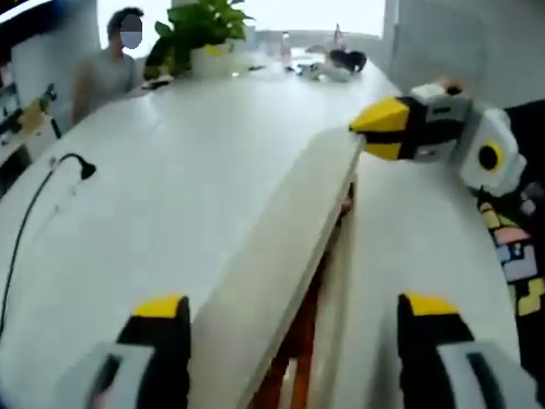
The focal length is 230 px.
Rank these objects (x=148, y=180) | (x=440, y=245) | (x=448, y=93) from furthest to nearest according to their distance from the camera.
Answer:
(x=148, y=180), (x=440, y=245), (x=448, y=93)

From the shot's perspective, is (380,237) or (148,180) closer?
(380,237)

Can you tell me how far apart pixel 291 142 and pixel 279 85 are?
14.21 inches

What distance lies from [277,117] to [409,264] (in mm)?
333

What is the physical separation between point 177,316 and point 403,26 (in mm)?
2382

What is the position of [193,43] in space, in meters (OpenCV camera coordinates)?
(-0.319, -0.601, 0.670)

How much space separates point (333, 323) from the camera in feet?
0.444

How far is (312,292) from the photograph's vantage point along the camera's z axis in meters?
0.153

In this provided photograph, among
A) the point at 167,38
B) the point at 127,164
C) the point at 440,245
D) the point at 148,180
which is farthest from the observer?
the point at 167,38

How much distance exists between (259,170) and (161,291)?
0.574ft

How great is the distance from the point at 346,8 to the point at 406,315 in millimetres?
2477

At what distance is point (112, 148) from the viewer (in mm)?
386

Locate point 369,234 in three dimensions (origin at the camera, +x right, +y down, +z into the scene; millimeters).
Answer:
(85, 27, 189)

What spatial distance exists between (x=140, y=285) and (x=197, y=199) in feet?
0.369

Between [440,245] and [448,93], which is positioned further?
[440,245]

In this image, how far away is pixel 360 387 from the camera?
100 mm

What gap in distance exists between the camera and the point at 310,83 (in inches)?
23.40

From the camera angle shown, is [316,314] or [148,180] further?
[148,180]

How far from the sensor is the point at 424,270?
153 mm

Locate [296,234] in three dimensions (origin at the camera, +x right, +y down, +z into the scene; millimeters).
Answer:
(12, 16, 121)

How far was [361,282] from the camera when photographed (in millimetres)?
156

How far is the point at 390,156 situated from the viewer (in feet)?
0.572

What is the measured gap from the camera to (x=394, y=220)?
7.78 inches
